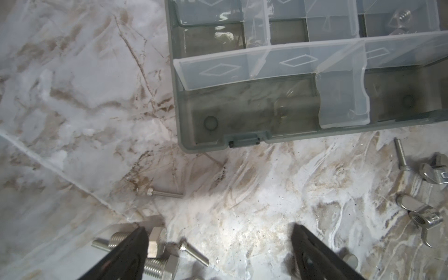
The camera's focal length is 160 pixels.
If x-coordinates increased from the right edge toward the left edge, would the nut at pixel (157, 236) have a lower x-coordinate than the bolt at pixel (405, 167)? no
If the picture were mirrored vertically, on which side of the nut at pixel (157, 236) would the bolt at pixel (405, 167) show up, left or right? right
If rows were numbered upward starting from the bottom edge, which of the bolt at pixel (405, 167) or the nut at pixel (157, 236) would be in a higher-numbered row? the bolt
